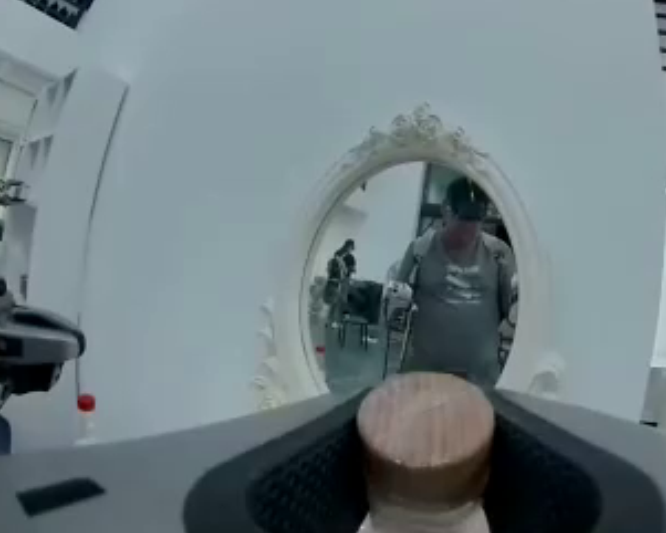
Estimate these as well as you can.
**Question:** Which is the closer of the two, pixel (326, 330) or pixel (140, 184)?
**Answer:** pixel (326, 330)

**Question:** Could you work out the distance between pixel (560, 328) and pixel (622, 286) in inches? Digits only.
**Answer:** 5

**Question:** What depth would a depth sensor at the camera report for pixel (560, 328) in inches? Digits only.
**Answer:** 18

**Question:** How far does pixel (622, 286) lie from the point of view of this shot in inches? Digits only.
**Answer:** 16

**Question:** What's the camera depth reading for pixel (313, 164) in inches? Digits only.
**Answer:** 28

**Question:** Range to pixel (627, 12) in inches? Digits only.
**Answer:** 15

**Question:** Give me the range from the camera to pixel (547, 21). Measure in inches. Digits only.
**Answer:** 18

